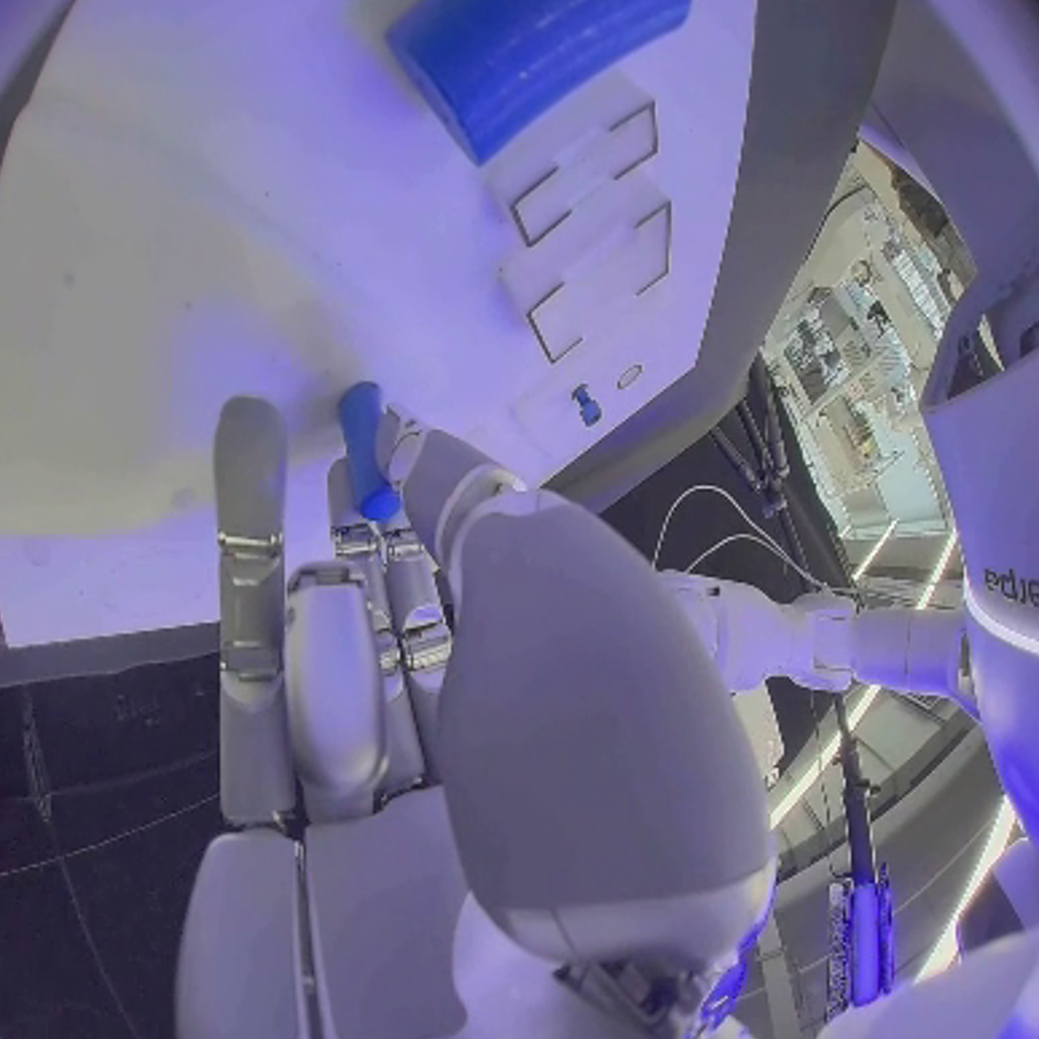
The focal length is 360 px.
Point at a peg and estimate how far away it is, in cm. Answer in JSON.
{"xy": [363, 417], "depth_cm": 12.2}
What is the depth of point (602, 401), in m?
0.259
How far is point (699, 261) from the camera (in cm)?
16.4
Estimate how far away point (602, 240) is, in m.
0.108
